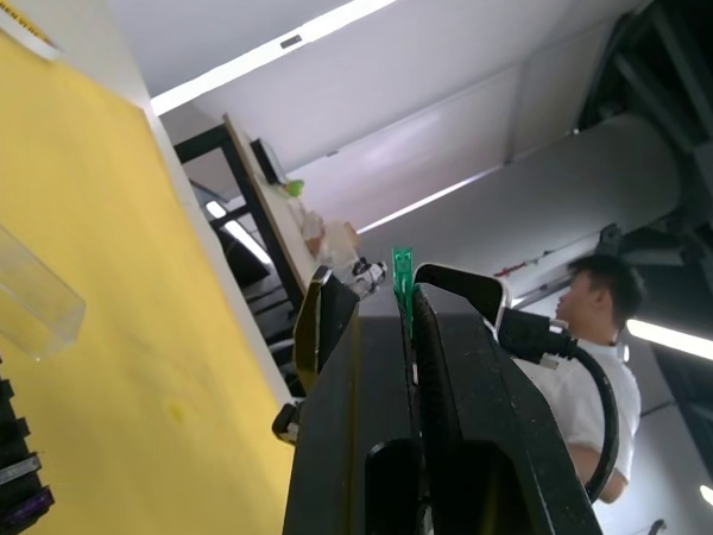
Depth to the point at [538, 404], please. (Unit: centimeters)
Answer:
6.4 cm
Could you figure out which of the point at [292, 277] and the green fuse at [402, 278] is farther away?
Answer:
the point at [292, 277]
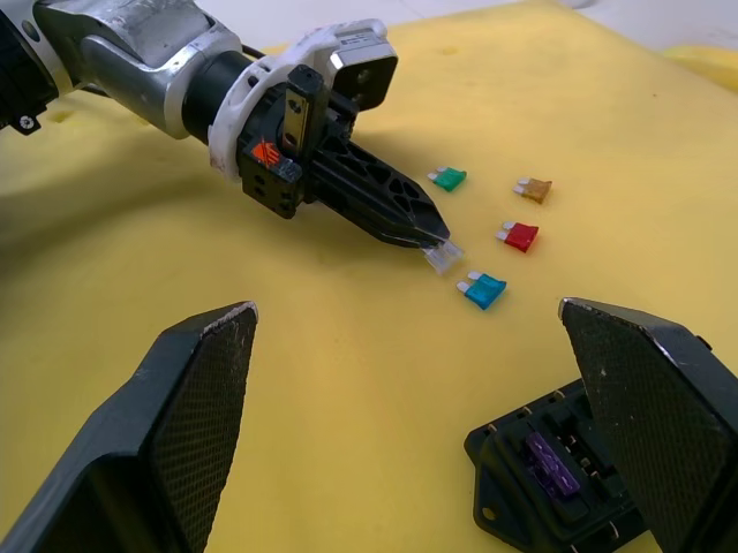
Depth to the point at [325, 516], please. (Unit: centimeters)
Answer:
15.9 cm
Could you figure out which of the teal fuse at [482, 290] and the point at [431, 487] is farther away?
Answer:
the teal fuse at [482, 290]
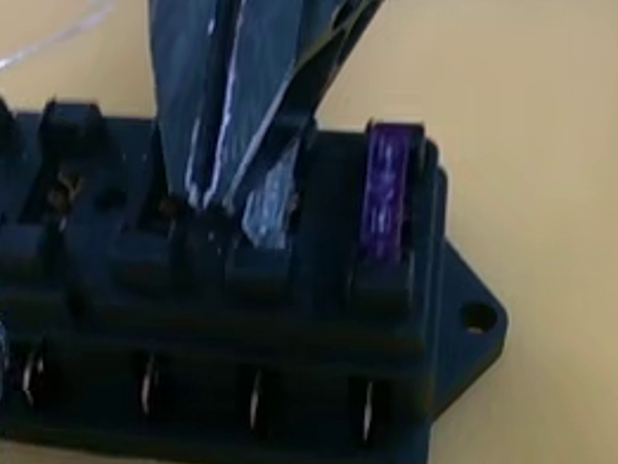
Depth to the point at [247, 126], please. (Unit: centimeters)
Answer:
11.1 cm
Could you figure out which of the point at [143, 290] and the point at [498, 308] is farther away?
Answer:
the point at [498, 308]
